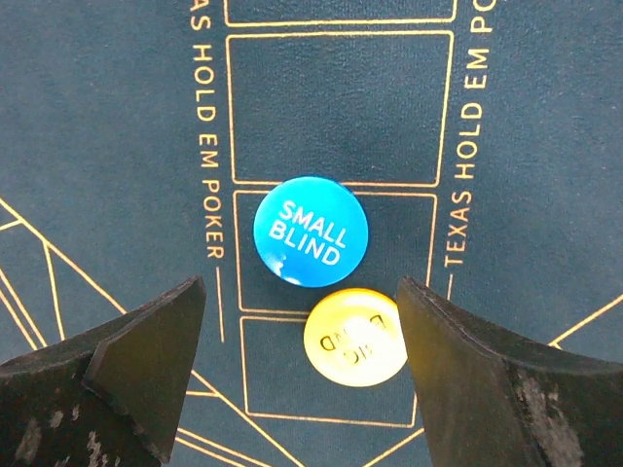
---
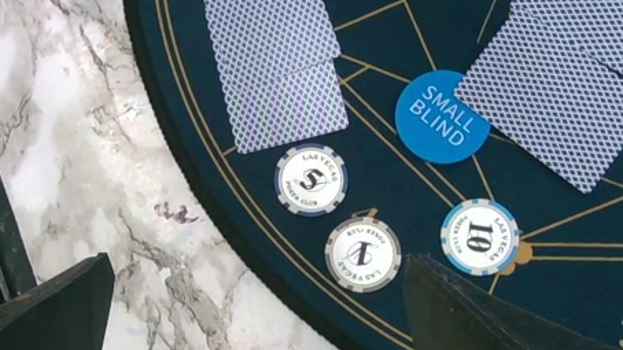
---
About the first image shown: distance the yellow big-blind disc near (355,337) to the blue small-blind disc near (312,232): 0.055 meters
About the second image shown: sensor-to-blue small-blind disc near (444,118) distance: 0.285 meters
